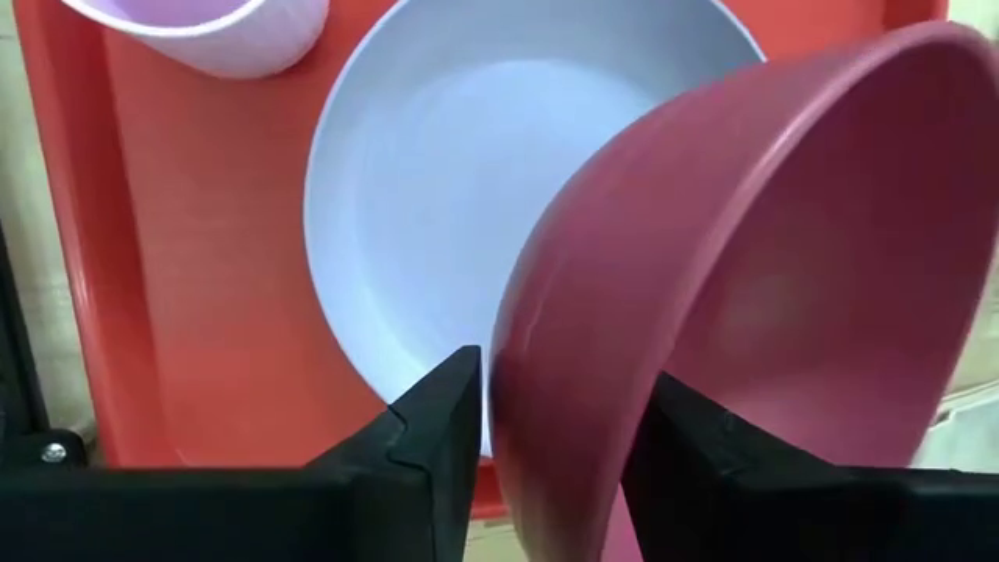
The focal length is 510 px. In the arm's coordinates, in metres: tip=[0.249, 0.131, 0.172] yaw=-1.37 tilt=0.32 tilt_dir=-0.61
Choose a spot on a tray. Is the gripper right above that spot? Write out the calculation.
Tray: pixel (227, 384)
Spot straight below the gripper: (450, 280)
Gap right in the picture ≈ -0.118 m
Gap up in the picture ≈ -0.053 m
Picture right, in the arm's axes = (cos(yaw), sin(yaw)) = (cos(-1.37), sin(-1.37)) = (0.199, -0.980)
Picture up, in the arm's axes = (-sin(yaw), cos(yaw)) = (0.980, 0.199)
Move = gap right * picture right + gap up * picture up = -0.118 * (0.199, -0.980) + (-0.053) * (0.980, 0.199) = (-0.075, 0.105) m
Goal = tip + move = (0.249, 0.131) + (-0.075, 0.105) = (0.174, 0.236) m
Distance to move = sqrt((-0.075)^2 + 0.105^2) = 0.129 m
Lined up (within 0.02 m)? 0.129 >= 0.02, so no
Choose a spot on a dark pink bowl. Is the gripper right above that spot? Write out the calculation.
Dark pink bowl: pixel (757, 252)
Spot straight below the gripper: (450, 280)
Gap right in the picture ≈ 0.066 m
Gap up in the picture ≈ 0.023 m
Picture right, in the arm's axes = (cos(yaw), sin(yaw)) = (cos(-1.37), sin(-1.37)) = (0.199, -0.980)
Picture up, in the arm's axes = (-sin(yaw), cos(yaw)) = (0.980, 0.199)
Move = gap right * picture right + gap up * picture up = 0.066 * (0.199, -0.980) + 0.023 * (0.980, 0.199) = (0.036, -0.060) m
Goal = tip + move = (0.249, 0.131) + (0.036, -0.060) = (0.285, 0.071) m
Distance to move = sqrt(0.036^2 + (-0.060)^2) = 0.070 m
Lined up (within 0.02 m)? 0.070 >= 0.02, so no
